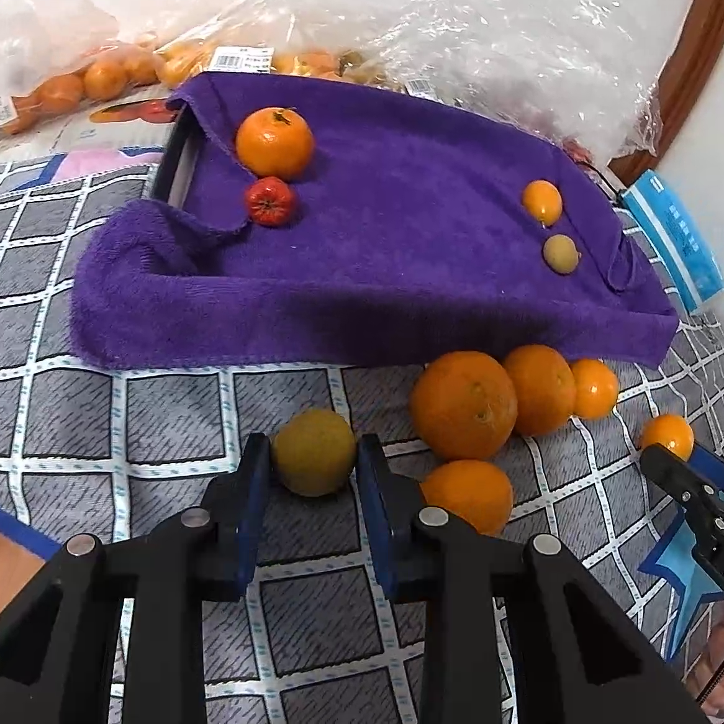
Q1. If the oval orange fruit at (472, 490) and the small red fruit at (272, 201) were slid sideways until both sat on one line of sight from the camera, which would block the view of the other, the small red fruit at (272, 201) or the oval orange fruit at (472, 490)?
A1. The oval orange fruit

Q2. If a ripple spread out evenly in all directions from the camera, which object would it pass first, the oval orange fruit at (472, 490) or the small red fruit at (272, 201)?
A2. The oval orange fruit

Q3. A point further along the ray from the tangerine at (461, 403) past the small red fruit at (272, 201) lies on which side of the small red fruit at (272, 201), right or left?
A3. Left

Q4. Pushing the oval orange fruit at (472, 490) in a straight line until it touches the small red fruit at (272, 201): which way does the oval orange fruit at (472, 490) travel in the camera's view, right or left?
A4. Left

